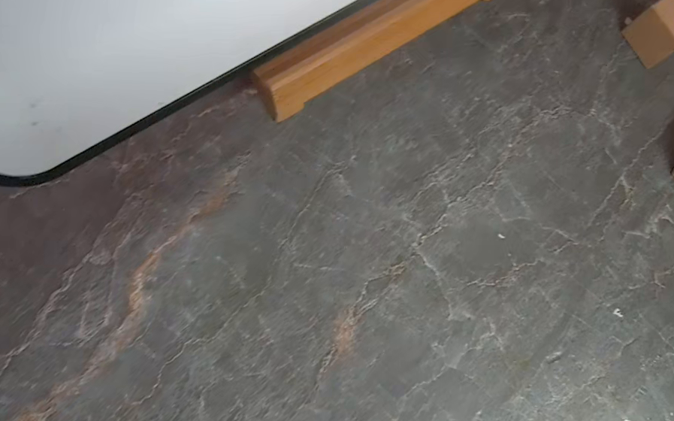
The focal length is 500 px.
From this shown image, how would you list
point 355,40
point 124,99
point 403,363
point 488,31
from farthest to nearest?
point 488,31 → point 403,363 → point 355,40 → point 124,99

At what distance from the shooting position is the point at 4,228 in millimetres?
264

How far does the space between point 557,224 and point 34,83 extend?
27.9 cm

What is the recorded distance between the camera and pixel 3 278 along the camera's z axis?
25.9 centimetres

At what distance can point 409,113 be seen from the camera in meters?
0.308

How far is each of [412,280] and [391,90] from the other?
0.354 ft

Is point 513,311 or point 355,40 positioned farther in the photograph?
point 513,311

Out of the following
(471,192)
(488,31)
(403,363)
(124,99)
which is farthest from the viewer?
(488,31)

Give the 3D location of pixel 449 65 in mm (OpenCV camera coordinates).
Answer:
(70, -86, 319)

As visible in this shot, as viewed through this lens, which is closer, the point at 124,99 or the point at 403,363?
the point at 124,99

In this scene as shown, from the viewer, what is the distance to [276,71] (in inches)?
9.50

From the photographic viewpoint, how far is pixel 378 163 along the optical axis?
0.981ft

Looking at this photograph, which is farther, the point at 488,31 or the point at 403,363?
the point at 488,31

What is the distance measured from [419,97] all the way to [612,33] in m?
0.143

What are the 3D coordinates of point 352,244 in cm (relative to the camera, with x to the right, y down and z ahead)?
(0.8, 1.8, 28.7)

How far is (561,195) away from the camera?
311 millimetres

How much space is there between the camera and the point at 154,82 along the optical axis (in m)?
0.221

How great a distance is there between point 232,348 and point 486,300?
0.473ft

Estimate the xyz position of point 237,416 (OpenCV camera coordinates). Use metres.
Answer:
(-0.051, 0.100, 0.261)

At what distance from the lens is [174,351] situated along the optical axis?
0.263 metres

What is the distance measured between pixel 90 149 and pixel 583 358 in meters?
0.280

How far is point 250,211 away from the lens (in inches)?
11.15

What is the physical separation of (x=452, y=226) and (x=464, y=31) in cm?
12.0
